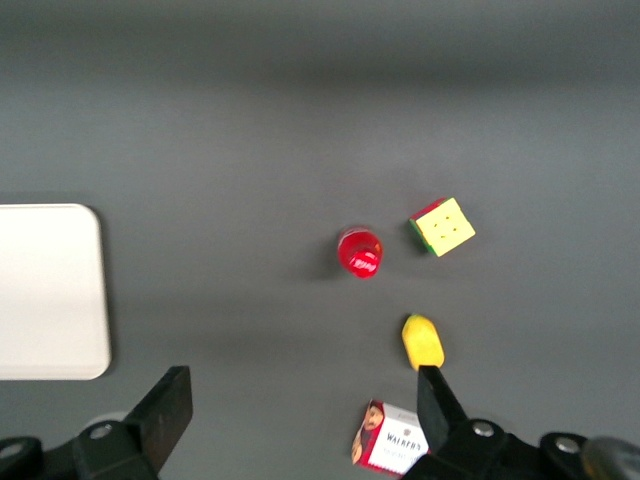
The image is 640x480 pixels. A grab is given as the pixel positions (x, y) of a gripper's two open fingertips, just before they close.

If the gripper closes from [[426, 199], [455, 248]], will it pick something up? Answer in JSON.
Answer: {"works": true}

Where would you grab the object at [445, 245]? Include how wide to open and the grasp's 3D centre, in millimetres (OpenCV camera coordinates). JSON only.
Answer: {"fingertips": [[425, 198], [449, 254]], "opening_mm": 85, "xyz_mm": [154, -19, 526]}

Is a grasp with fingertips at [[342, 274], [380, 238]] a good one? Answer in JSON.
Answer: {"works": true}

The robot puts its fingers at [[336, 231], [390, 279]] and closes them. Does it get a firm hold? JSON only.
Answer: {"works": true}

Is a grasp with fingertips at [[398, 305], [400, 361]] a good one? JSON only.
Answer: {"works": false, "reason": "slips"}

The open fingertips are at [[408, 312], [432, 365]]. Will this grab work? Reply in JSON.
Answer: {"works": true}

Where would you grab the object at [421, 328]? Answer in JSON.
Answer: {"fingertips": [[396, 344], [441, 332]]}

